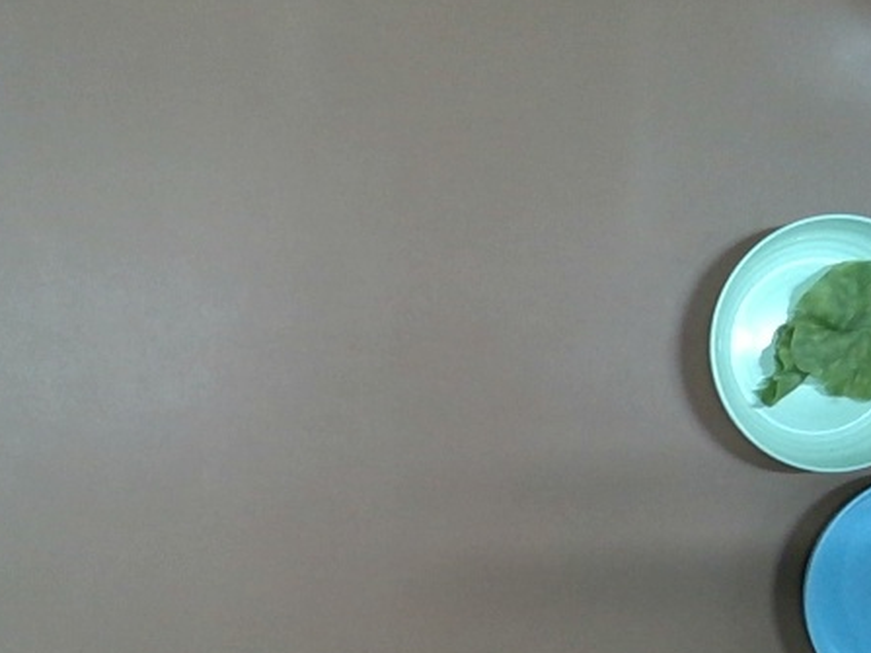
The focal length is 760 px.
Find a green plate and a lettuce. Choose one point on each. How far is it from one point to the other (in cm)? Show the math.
Green plate: pixel (813, 429), depth ≈ 59.8 cm
Lettuce: pixel (838, 342), depth ≈ 58.5 cm
Difference in the image plane ≈ 7.0 cm
Depth difference = 59.8 - 58.5 = 1.3 cm
Total distance = √(difference in the image plane² + depth difference²) = √(7.0² + 1.3²) = 7.1 cm
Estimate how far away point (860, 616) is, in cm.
60.6
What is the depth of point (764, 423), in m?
0.593
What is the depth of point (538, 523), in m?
0.602
